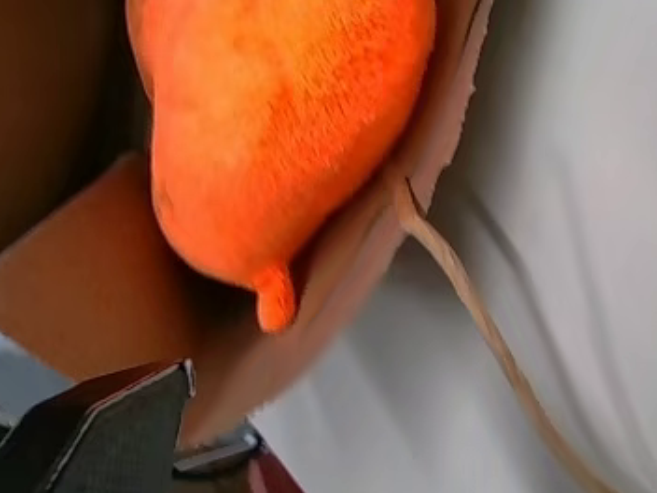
1. Quick one: depth of the orange toy located at (280,68)?
0.128 m.
2. Say how much deeper the spot at pixel (167,148) sits than the spot at pixel (643,363).
0.033 m.
3. How far is the spot at pixel (613,58) away from the orange toy located at (280,68)?
0.054 m.
4. distance camera the spot at pixel (613,58)
0.112 m.
5. Based on this photo, what's the distance between the spot at pixel (267,215) and the spot at pixel (167,148)?
0.023 m.
